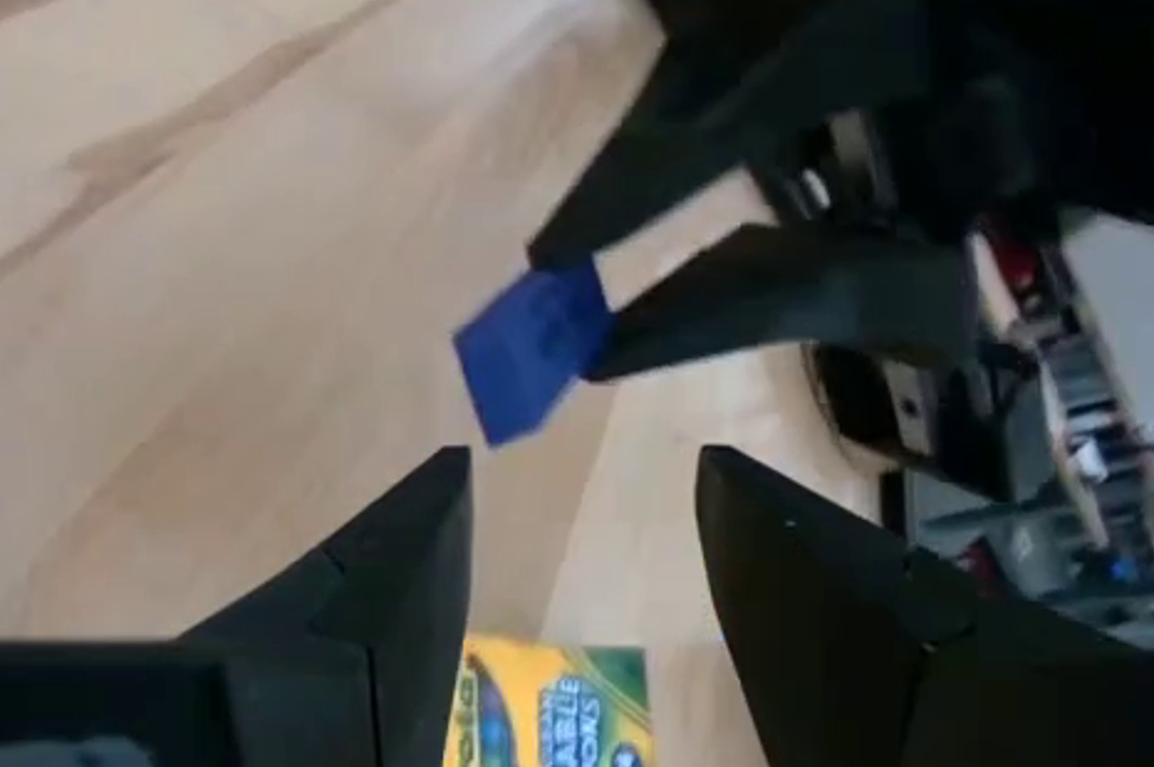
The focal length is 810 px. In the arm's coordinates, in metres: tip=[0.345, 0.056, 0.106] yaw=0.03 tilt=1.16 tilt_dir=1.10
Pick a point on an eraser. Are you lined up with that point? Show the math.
Eraser: pixel (533, 352)
Where the gripper would land if lowered vertically: (156, 614)
Offset right in the image ≈ 0.004 m
Offset up in the image ≈ 0.027 m
Image right, in the arm's axes = (cos(yaw), sin(yaw)) = (cos(0.03), sin(0.03)) = (1.000, 0.030)
Image up, in the arm's axes = (-sin(yaw), cos(yaw)) = (-0.030, 1.000)
Move = offset right × image right + offset up × image up = 0.004 × (1.000, 0.030) + 0.027 × (-0.030, 1.000) = (0.003, 0.027) m
Goal = tip + move = (0.345, 0.056) + (0.003, 0.027) = (0.348, 0.083) m
Distance to move = √(0.003² + 0.027²) = 0.027 m
Lined up (within 0.02 m)? 0.027 ≥ 0.02, so no
